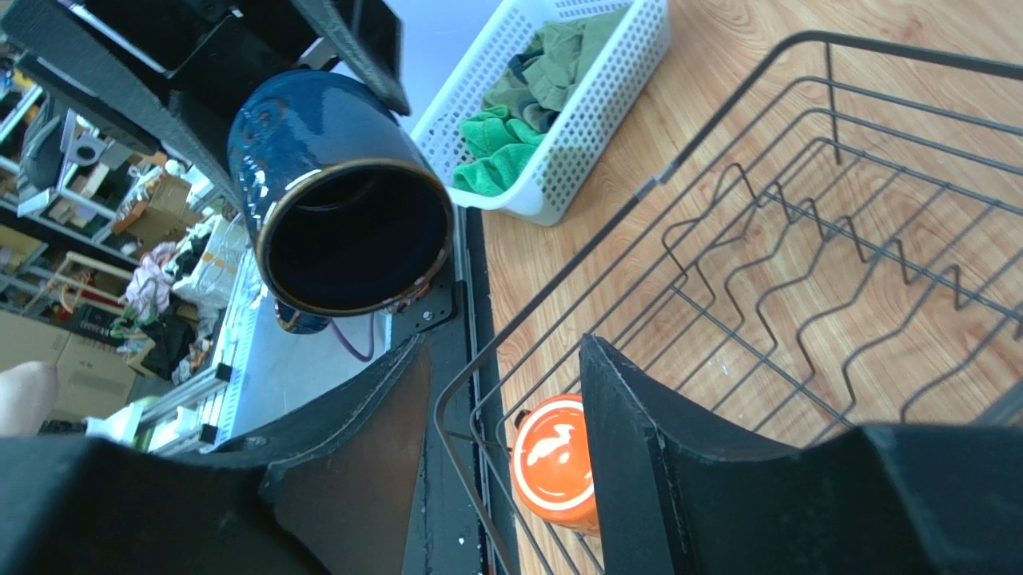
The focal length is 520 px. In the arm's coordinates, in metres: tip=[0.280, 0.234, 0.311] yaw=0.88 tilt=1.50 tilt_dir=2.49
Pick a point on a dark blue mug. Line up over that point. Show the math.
Dark blue mug: pixel (342, 200)
Spot straight below the gripper: (733, 517)
Offset right in the image: about -0.052 m
Offset up in the image: about 0.062 m
Image right, in the arm's axes = (cos(yaw), sin(yaw)) = (cos(0.88), sin(0.88)) = (0.637, 0.771)
Image up, in the arm's axes = (-sin(yaw), cos(yaw)) = (-0.771, 0.637)
Move = offset right * image right + offset up * image up = -0.052 * (0.637, 0.771) + 0.062 * (-0.771, 0.637) = (-0.081, -0.001) m
Target = tip + move = (0.280, 0.234) + (-0.081, -0.001) = (0.199, 0.233) m
Distance to move = sqrt((-0.081)^2 + (-0.001)^2) = 0.081 m
Lined up before the move (within 0.02 m)? 0.081 >= 0.02, so no
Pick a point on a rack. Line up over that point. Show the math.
Rack: pixel (797, 278)
Spot straight below the gripper: (733, 517)
Offset right in the image: about 0.090 m
Offset up in the image: about 0.165 m
Image right, in the arm's axes = (cos(yaw), sin(yaw)) = (cos(0.88), sin(0.88)) = (0.637, 0.771)
Image up, in the arm's axes = (-sin(yaw), cos(yaw)) = (-0.771, 0.637)
Move = offset right * image right + offset up * image up = 0.090 * (0.637, 0.771) + 0.165 * (-0.771, 0.637) = (-0.070, 0.174) m
Target = tip + move = (0.280, 0.234) + (-0.070, 0.174) = (0.210, 0.408) m
Distance to move = sqrt((-0.070)^2 + 0.174^2) = 0.188 m
Lined up before the move (within 0.02 m)? 0.188 >= 0.02, so no
